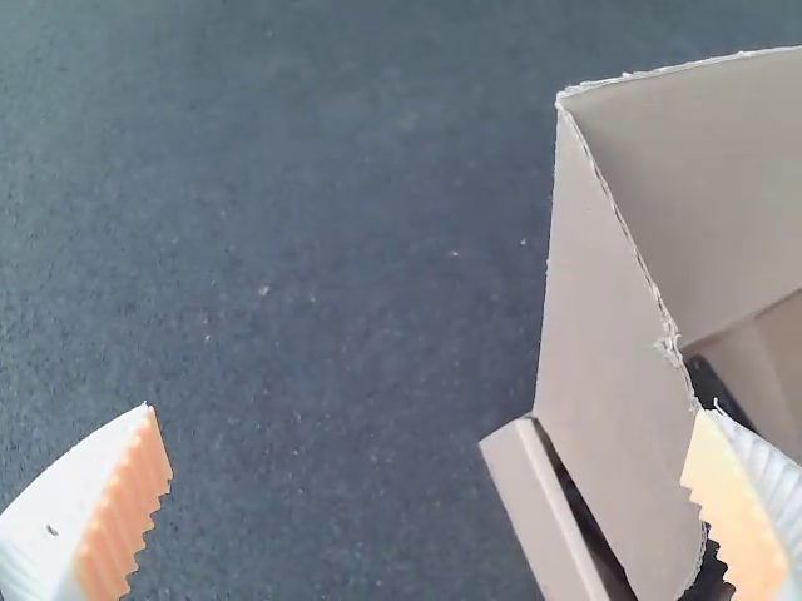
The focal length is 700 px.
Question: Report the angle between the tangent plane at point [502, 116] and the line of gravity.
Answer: approximately 90°

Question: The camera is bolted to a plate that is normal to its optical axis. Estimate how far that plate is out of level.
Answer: approximately 18°

